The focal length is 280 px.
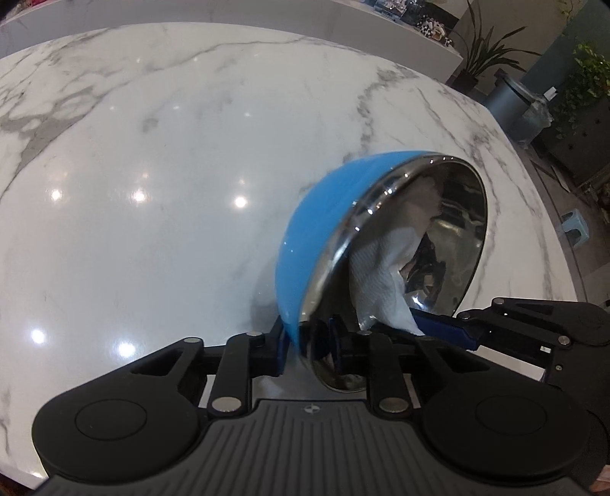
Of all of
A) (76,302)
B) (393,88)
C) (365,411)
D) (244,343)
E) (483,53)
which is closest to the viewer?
(365,411)

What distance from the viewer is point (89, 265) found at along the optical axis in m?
0.145

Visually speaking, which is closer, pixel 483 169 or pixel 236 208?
pixel 236 208

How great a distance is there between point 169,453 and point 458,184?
15.5 cm

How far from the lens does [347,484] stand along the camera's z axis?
3.8 cm

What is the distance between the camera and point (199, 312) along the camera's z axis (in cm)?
16.0

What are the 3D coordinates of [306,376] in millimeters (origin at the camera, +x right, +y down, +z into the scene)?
(-2, 75, 163)

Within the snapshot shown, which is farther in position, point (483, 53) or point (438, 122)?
point (483, 53)

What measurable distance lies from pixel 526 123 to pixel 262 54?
2012mm

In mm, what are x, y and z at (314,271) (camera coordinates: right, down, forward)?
(1, 6, 93)

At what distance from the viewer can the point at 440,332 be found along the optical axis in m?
0.140

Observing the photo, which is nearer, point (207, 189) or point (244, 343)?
point (244, 343)

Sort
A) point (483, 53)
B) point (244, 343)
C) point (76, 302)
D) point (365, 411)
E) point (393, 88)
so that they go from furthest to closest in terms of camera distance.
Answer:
point (483, 53), point (393, 88), point (76, 302), point (244, 343), point (365, 411)

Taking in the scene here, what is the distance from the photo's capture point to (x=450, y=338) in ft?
0.453

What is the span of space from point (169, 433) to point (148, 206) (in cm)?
16.9

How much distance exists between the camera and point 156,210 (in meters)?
0.177

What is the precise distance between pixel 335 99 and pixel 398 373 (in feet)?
1.025

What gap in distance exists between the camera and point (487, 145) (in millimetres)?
401

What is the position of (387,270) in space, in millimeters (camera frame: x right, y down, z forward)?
(39, 8, 141)

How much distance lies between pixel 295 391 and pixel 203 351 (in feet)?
0.292

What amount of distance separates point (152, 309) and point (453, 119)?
487 mm

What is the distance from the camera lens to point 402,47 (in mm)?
1118

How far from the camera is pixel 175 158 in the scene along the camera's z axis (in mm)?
198
